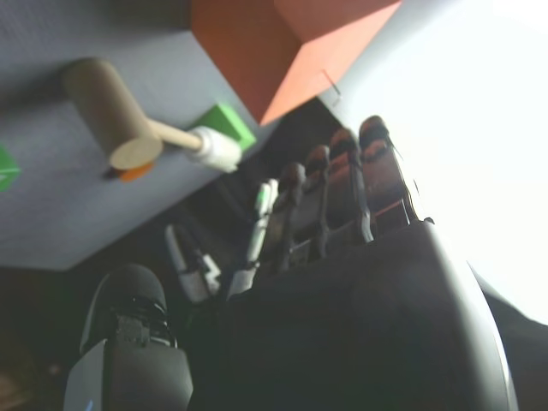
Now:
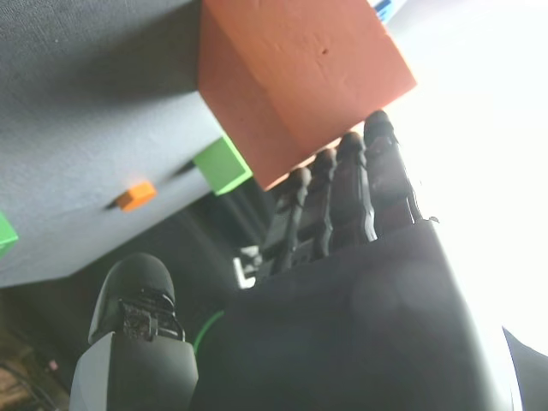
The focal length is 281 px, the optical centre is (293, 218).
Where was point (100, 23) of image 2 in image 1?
out of view
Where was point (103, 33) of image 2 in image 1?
out of view
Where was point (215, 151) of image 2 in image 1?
[212, 118]
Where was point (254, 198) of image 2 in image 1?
[253, 188]
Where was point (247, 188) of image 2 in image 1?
[245, 179]
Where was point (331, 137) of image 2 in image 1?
[323, 27]
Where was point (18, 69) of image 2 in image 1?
out of view
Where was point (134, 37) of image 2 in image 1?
out of view
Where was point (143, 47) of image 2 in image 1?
out of view
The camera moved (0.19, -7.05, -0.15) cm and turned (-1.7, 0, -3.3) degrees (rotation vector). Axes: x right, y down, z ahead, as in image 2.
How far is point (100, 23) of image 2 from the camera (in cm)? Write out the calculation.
In image 1: out of view, so can't triangulate
Depth ≈ 13.1 cm
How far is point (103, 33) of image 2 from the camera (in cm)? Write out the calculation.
In image 1: out of view, so can't triangulate
Depth ≈ 13.7 cm
